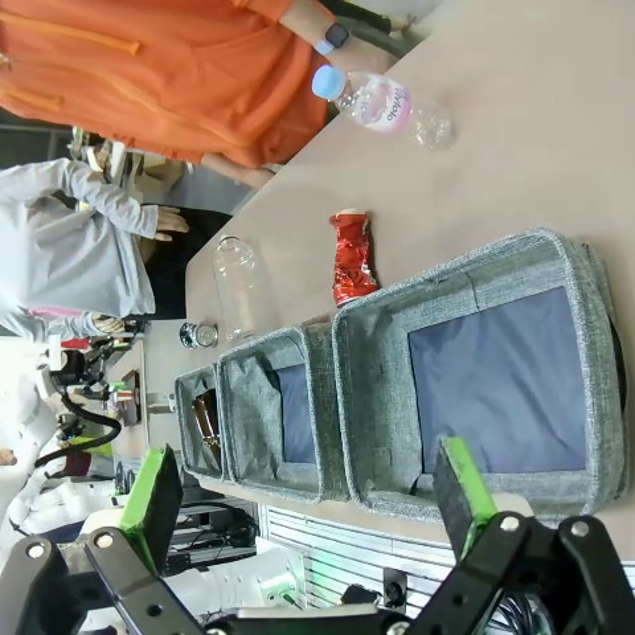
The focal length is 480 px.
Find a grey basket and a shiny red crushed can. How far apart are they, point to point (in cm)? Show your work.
Grey basket: at (524, 265), depth ≈ 39.0 cm
Shiny red crushed can: at (353, 274), depth ≈ 59.2 cm
Difference across the image ≈ 13.2 cm
Depth difference = 59.2 − 39.0 = 20.2 cm
Total distance = √(difference across the image² + depth difference²) = √(13.2² + 20.2²) = 24.1 cm
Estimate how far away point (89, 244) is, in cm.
112.0
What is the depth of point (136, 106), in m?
0.706
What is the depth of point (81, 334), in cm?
134.8
